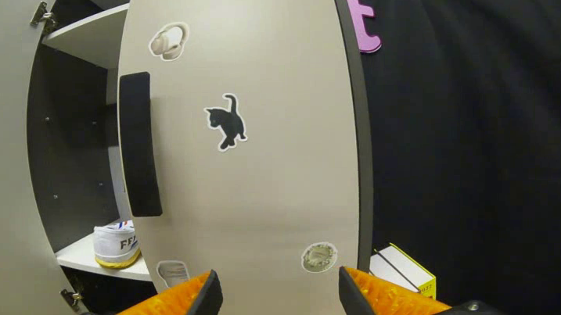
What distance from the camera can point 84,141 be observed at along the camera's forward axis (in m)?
0.478

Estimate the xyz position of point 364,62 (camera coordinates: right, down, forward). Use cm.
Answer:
(31.4, -40.1, 84.0)

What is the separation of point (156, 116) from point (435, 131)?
3.064 ft

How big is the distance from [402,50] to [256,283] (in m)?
1.011

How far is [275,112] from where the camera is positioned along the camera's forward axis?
0.242 meters

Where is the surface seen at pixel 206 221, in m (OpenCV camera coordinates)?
(-0.076, 0.076, 0.245)

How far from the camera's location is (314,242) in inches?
10.27

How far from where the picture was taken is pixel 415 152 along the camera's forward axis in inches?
32.85

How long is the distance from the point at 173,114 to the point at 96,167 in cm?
47.6

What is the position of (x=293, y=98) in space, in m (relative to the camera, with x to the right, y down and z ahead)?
(0.013, -0.066, 0.244)

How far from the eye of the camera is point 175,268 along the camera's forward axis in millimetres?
250

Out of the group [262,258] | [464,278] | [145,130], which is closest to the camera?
[145,130]

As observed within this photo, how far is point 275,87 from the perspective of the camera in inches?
9.47

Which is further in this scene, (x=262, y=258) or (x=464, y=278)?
(x=464, y=278)

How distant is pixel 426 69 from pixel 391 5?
1.220ft

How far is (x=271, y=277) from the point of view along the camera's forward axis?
10.25 inches

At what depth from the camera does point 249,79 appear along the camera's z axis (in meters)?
0.236

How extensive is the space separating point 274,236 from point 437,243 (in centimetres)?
91.7

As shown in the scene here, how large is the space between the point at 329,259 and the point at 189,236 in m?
0.159

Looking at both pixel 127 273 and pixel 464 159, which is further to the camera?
pixel 464 159

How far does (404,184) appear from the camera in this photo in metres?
0.839

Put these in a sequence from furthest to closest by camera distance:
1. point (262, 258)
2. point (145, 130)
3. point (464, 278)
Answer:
point (464, 278)
point (262, 258)
point (145, 130)

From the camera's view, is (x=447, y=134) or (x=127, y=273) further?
(x=447, y=134)
